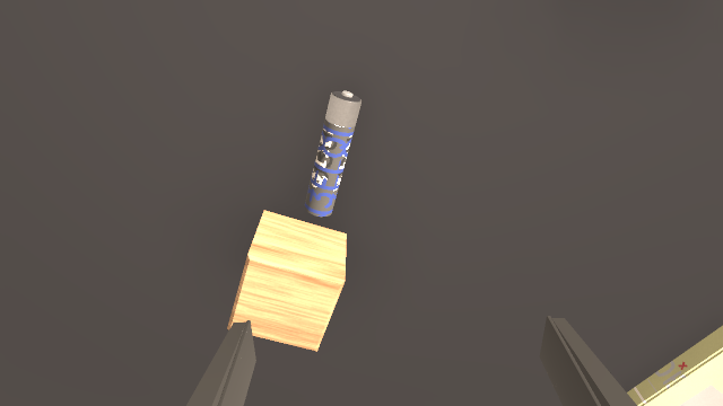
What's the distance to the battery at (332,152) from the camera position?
160 millimetres
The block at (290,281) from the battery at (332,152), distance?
45 millimetres
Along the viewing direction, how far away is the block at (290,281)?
156 millimetres
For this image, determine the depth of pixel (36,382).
220 millimetres
